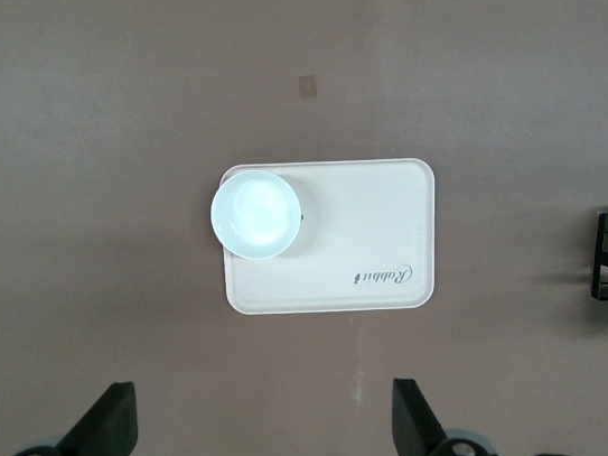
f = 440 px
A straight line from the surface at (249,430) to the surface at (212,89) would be 51.8 centimetres long.
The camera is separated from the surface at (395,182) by 62.4 centimetres.
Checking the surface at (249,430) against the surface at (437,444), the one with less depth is the surface at (437,444).
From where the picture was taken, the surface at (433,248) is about 64.1 centimetres away.
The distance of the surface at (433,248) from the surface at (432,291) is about 6.6 centimetres.
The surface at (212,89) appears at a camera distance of 59.9 centimetres.
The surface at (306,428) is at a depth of 67.8 centimetres.
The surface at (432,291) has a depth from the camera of 65.1 centimetres.
